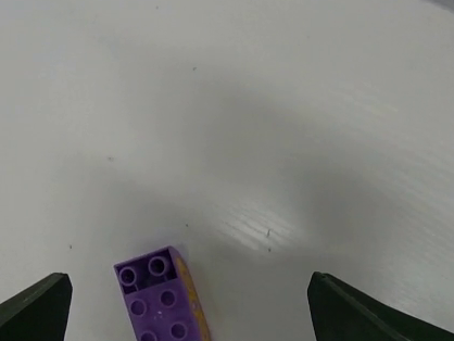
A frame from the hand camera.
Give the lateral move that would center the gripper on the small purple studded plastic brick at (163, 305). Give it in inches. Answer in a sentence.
Measured sideways from the fingers, the position of the small purple studded plastic brick at (163, 305) is 0.5 inches to the left.
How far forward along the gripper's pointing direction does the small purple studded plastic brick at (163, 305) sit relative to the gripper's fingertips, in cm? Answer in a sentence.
The forward distance from the fingertips along the tool axis to the small purple studded plastic brick at (163, 305) is 2.4 centimeters.
